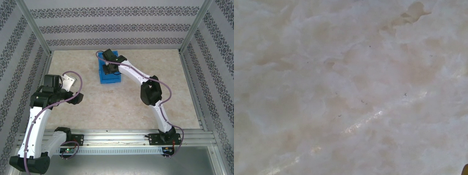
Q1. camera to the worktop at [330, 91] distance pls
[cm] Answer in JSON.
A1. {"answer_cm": 32.9}

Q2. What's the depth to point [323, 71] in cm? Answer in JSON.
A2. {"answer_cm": 33.4}

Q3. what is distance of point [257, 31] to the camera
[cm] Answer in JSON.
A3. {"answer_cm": 33.9}

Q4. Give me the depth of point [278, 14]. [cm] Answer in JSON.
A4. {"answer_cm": 34.7}

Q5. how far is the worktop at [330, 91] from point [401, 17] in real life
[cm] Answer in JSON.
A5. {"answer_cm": 15.2}

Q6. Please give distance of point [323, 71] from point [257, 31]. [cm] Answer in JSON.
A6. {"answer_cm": 11.2}

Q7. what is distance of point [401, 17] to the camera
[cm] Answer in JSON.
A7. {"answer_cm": 36.1}

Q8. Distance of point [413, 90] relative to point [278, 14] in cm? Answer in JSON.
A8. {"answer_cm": 22.1}

